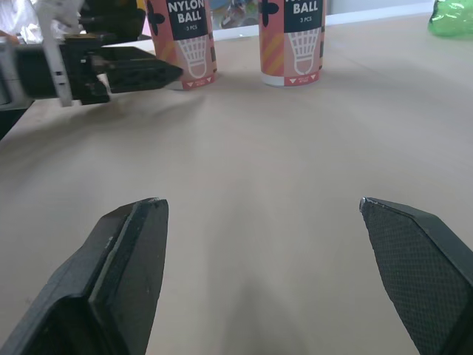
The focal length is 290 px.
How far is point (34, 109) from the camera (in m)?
0.316
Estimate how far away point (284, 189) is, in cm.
17.2
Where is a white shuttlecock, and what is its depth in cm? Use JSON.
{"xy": [303, 41], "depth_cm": 27.9}
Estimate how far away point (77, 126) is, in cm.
26.8
